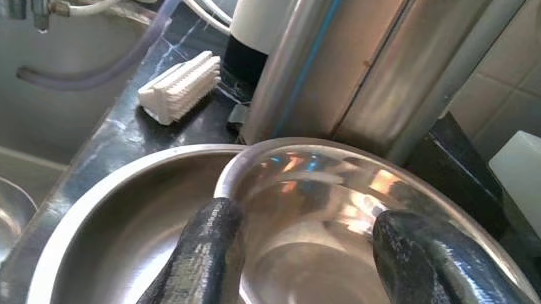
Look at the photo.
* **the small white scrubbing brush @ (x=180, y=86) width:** 3.0 centimeters
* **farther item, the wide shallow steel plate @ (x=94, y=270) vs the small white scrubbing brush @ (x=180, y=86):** the small white scrubbing brush
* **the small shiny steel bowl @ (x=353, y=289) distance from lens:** 19.5 centimeters
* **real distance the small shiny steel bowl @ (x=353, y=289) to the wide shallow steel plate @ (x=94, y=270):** 11.9 centimeters
